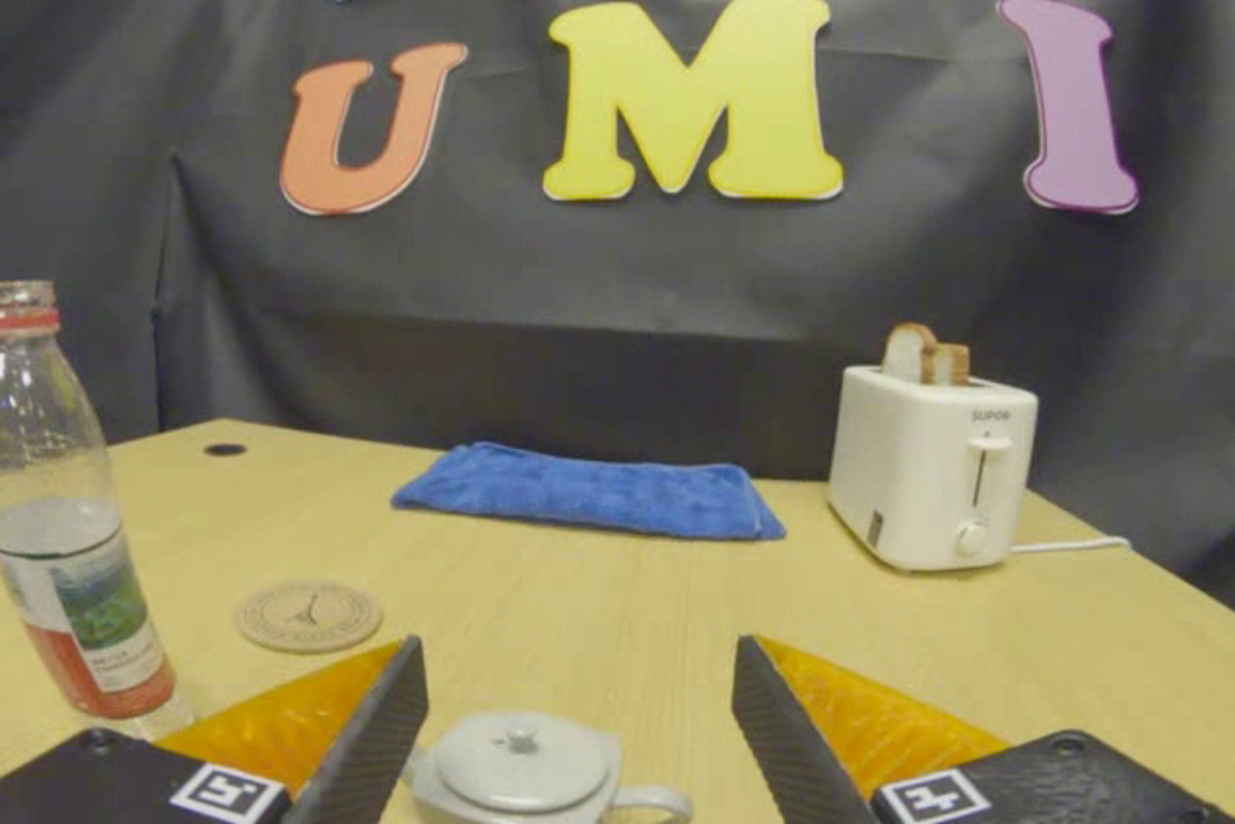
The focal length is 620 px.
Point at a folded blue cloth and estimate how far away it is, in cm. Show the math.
Location: (593, 490)
Edges: (421, 475), (769, 508)
Size in the image = √((769 - 421)² + (508 - 475)²) = 350 px
Real size ≈ 35.2 cm
Distance from the camera = focal length · real size / size in the image = 620 · 35.2 / 350 = 62.4 cm
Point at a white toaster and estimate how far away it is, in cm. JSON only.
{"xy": [931, 465], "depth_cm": 41.4}
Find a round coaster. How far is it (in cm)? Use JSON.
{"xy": [309, 615], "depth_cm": 32.9}
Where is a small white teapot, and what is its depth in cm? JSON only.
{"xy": [531, 805], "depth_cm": 13.2}
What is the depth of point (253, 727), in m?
0.089
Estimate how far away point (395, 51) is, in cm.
80.3
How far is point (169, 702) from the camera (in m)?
0.186
